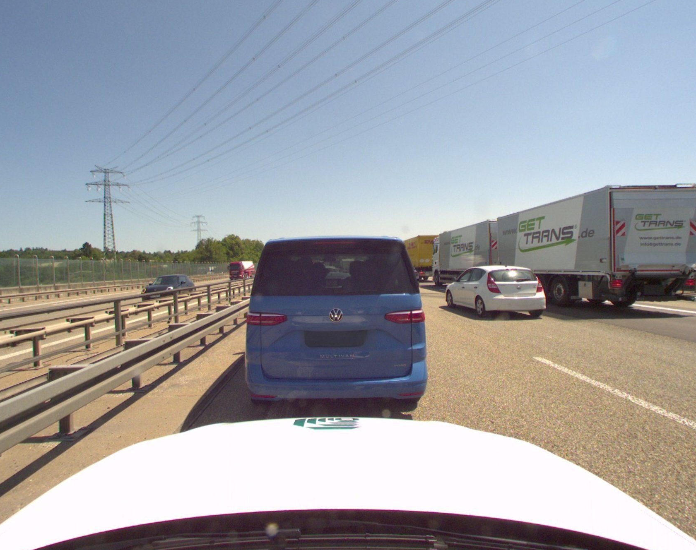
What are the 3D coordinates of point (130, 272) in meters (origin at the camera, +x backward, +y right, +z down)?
(-47.19, -26.65, -0.26)

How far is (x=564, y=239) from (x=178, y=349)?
42.8 feet

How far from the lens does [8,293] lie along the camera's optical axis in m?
28.3

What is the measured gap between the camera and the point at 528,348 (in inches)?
294

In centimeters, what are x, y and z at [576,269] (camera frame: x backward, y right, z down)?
(-1342, 726, -18)

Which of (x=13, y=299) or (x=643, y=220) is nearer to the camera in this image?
(x=643, y=220)

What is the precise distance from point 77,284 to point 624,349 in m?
42.2

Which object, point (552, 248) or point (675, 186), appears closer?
point (675, 186)

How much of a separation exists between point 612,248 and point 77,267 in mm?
42080

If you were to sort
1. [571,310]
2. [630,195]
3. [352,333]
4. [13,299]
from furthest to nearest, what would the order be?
[13,299]
[571,310]
[630,195]
[352,333]

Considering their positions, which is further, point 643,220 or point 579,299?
point 579,299

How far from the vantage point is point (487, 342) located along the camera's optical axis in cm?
806

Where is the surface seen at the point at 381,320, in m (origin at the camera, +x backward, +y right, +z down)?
(-3.91, 0.30, 0.43)

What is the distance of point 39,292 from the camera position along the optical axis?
30.0 m

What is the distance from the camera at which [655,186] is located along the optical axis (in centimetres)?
1161

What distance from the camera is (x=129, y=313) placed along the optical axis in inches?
341

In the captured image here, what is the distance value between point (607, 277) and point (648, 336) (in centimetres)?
451

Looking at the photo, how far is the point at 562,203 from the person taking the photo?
1399 centimetres

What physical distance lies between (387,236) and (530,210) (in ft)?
44.1

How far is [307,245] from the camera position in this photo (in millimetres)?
4114

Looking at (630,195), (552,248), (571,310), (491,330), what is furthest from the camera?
(552,248)

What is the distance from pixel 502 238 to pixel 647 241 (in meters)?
7.71

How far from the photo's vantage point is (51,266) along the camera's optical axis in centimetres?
3327
